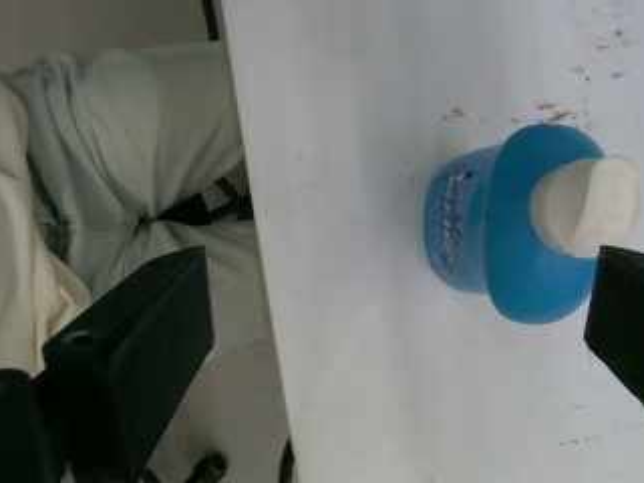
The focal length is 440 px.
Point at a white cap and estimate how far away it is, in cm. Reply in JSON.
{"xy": [584, 194], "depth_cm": 13.6}
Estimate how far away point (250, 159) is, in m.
0.328
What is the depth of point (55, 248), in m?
0.403
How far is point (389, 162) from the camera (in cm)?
32.9
